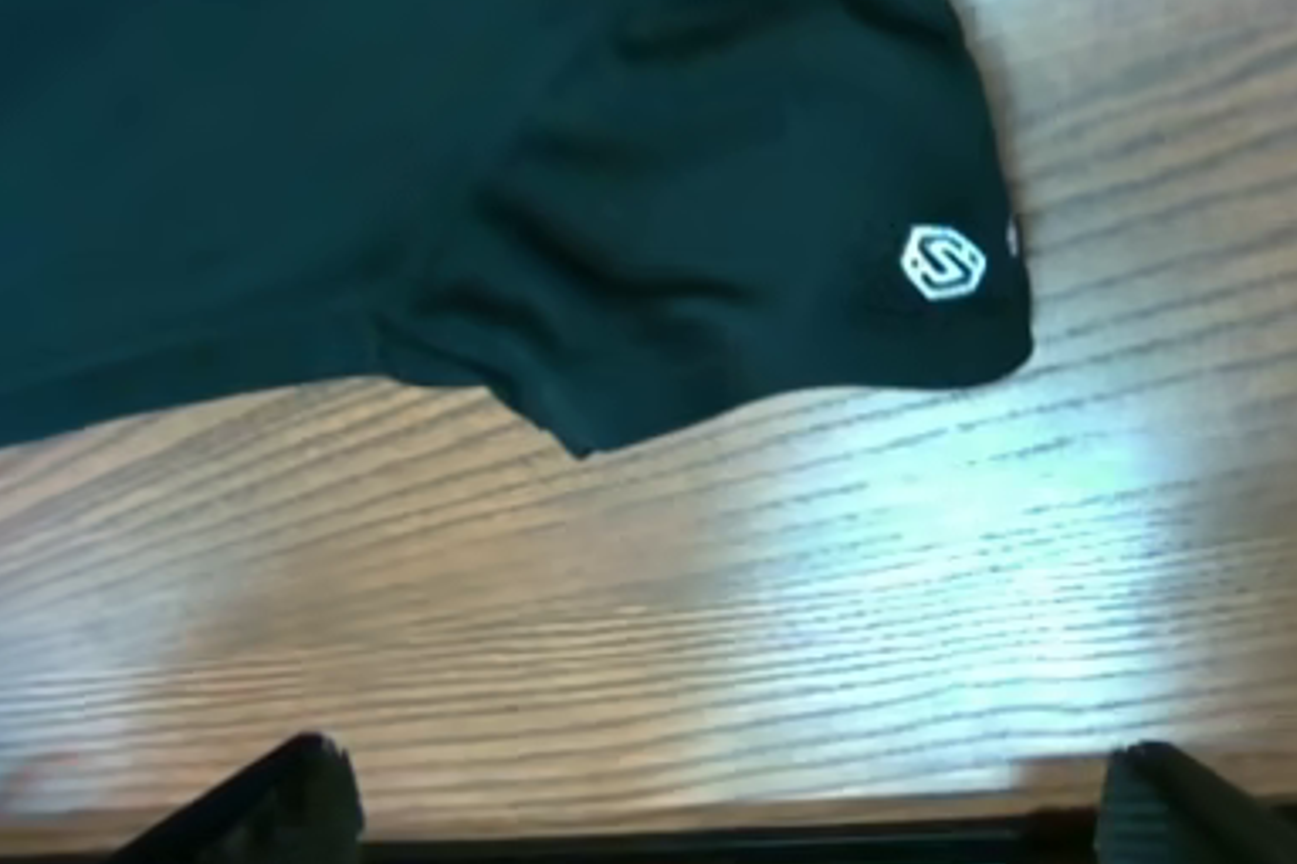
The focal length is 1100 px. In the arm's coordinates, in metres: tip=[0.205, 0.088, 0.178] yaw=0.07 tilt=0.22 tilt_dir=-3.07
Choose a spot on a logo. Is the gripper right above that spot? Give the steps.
Logo: pixel (943, 262)
Where the gripper would land: (897, 240)
Gap right in the image ≈ 0.010 m
Gap up in the image ≈ -0.004 m
Image right, in the arm's axes = (cos(yaw), sin(yaw)) = (cos(0.07), sin(0.07)) = (0.998, 0.070)
Image up, in the arm's axes = (-sin(yaw), cos(yaw)) = (-0.070, 0.998)
Move = gap right × image right + gap up × image up = 0.010 × (0.998, 0.070) + (-0.004) × (-0.070, 0.998) = (0.010, -0.003) m
Goal = tip + move = (0.205, 0.088) + (0.010, -0.003) = (0.215, 0.085) m
Length of the move = √(0.010² + (-0.003)²) = 0.010 m
Lined up (within 0.02 m)? 0.010 < 0.02, so yes
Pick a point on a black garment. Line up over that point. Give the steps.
Black garment: pixel (198, 93)
Where the gripper would land: (897, 240)
Gap right in the image ≈ -0.188 m
Gap up in the image ≈ 0.022 m
Image right, in the arm's axes = (cos(yaw), sin(yaw)) = (cos(0.07), sin(0.07)) = (0.998, 0.070)
Image up, in the arm's axes = (-sin(yaw), cos(yaw)) = (-0.070, 0.998)
Move = gap right × image right + gap up × image up = -0.188 × (0.998, 0.070) + 0.022 × (-0.070, 0.998) = (-0.189, 0.009) m
Goal = tip + move = (0.205, 0.088) + (-0.189, 0.009) = (0.016, 0.097) m
Length of the move = √((-0.189)² + 0.009²) = 0.189 m
Lined up before the move (within 0.02 m)? 0.189 ≥ 0.02, so no
